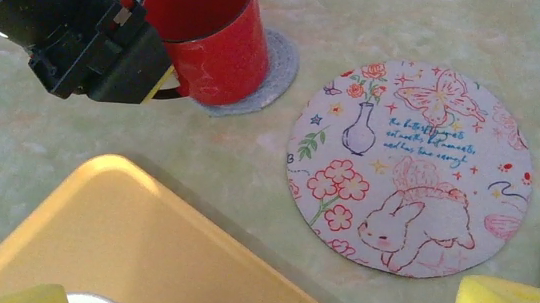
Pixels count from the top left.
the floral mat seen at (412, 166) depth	28.5 cm.
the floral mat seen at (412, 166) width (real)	17.2 cm.
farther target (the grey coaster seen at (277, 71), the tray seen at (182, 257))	The grey coaster.
